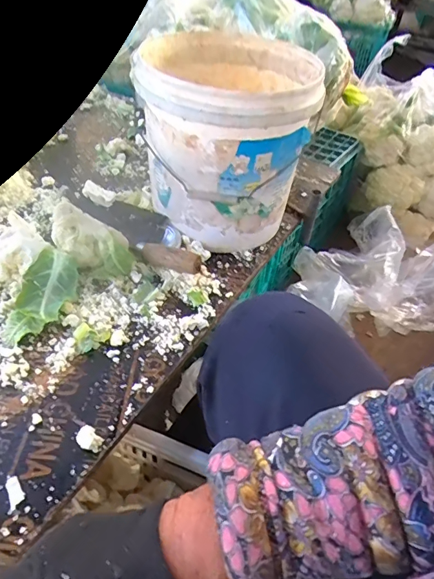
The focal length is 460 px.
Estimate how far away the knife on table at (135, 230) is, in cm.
73.2
